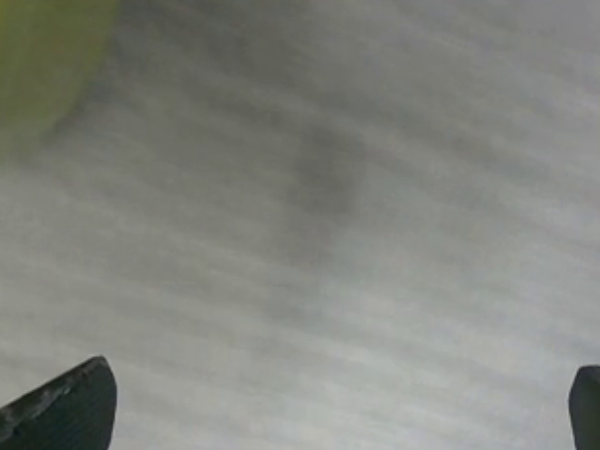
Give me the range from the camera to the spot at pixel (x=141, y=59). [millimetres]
223

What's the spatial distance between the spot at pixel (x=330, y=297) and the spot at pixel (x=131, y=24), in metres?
0.097

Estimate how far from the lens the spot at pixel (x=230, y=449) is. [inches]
9.5

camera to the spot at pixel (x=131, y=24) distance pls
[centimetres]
22.2

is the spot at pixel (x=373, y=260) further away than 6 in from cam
Yep

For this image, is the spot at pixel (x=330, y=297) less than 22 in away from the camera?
Yep

